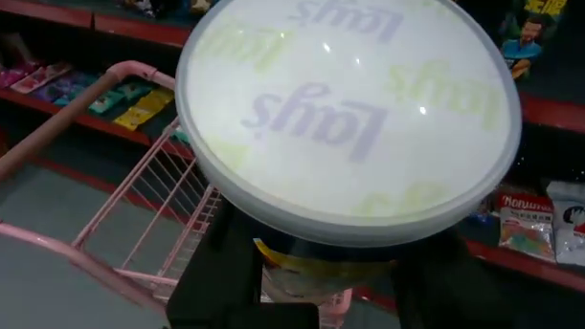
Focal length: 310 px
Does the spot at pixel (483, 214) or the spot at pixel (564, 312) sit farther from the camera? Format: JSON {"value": "spot at pixel (564, 312)"}
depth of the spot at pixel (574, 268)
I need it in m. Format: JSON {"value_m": 0.724}
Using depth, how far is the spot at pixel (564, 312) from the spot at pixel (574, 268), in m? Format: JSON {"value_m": 0.452}
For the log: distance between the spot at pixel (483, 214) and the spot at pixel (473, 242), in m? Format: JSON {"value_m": 0.084}
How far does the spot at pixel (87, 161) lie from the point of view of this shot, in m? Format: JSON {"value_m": 1.546}
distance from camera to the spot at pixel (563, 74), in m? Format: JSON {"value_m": 0.537}
